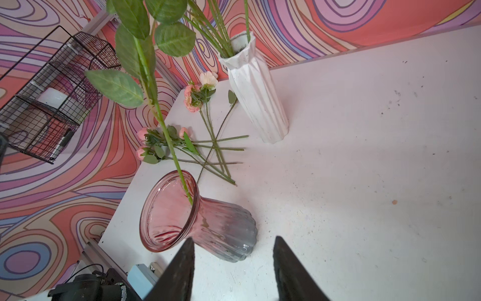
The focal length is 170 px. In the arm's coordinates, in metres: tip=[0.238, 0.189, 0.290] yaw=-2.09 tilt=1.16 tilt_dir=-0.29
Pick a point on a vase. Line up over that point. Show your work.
Vase: at (219, 225)
Spot straight below the gripper: (304, 270)
Gap right in the picture ≈ -0.093 m
Gap up in the picture ≈ 0.053 m
Picture right, in the arm's axes = (cos(yaw), sin(yaw)) = (cos(-2.09), sin(-2.09)) = (-0.496, -0.868)
Picture up, in the arm's axes = (-sin(yaw), cos(yaw)) = (0.868, -0.496)
Move = gap right × picture right + gap up × picture up = -0.093 × (-0.496, -0.868) + 0.053 × (0.868, -0.496) = (0.092, 0.054) m
New position = tip + move = (0.238, 0.189) + (0.092, 0.054) = (0.330, 0.243) m
Length of the move = √(0.092² + 0.054²) = 0.107 m
Already lined up (within 0.02 m)? 0.107 ≥ 0.02, so no
